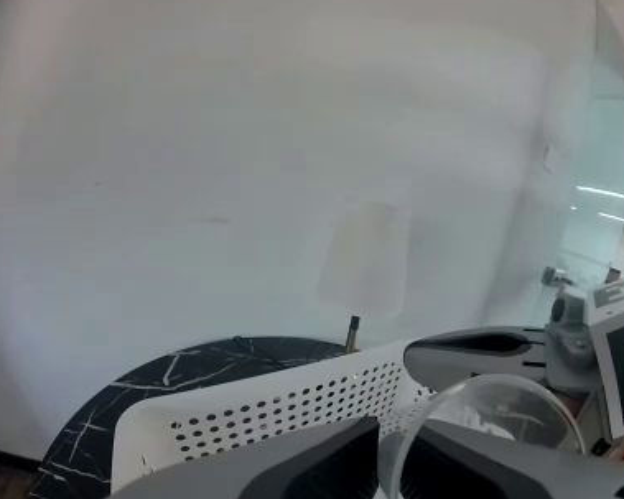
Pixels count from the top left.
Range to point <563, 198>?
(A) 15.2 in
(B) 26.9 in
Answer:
B
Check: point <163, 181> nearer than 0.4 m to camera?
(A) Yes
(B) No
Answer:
B
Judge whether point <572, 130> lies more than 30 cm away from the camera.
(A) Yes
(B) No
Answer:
A
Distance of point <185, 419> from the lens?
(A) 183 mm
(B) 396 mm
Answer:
A
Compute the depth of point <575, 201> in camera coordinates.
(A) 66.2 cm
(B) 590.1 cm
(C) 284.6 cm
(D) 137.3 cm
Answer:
A
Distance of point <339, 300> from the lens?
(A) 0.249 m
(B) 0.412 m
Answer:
B
